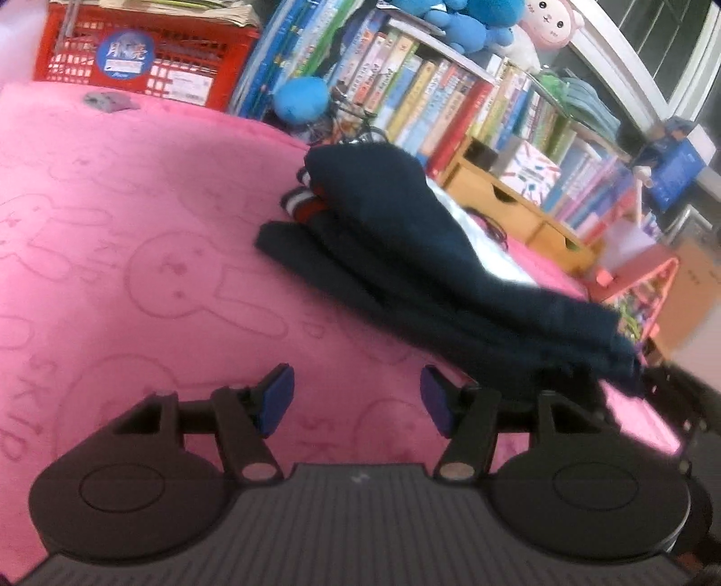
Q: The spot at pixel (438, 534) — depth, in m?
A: about 0.041 meters
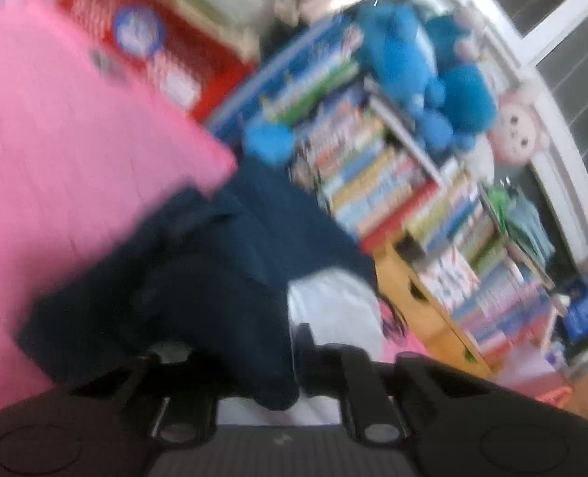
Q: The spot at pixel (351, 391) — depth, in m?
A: about 0.075 meters
